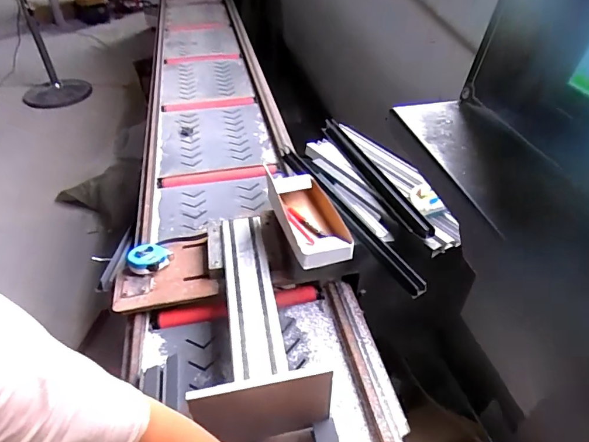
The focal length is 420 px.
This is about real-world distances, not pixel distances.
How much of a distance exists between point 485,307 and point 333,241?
53.3 centimetres

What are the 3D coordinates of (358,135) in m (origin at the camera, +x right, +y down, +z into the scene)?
(0.161, -0.216, 1.067)

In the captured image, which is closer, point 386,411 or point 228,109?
point 386,411

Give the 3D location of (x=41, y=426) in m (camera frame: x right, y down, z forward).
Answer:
(-0.151, 0.123, 0.259)

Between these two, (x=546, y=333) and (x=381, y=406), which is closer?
(x=381, y=406)

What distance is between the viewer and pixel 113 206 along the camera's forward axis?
2.10 meters

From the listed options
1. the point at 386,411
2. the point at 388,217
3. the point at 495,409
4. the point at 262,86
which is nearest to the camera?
the point at 386,411

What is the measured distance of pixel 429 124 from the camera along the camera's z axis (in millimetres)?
362

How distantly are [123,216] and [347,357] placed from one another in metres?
1.65

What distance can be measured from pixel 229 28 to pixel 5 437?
2.34 m

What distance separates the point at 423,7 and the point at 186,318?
1.43m

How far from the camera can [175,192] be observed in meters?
1.12

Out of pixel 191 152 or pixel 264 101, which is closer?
pixel 191 152

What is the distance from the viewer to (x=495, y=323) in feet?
3.46

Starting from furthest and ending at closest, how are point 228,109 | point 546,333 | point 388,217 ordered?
point 228,109 > point 546,333 > point 388,217

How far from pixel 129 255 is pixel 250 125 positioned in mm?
697

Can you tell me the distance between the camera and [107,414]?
304 mm

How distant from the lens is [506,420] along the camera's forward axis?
1131mm

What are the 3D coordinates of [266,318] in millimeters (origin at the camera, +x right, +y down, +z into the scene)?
(-45, 158, 691)

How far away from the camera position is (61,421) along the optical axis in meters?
0.27

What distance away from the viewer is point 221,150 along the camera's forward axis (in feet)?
4.22

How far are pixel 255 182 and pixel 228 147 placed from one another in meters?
0.23

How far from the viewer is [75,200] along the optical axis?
2168 mm
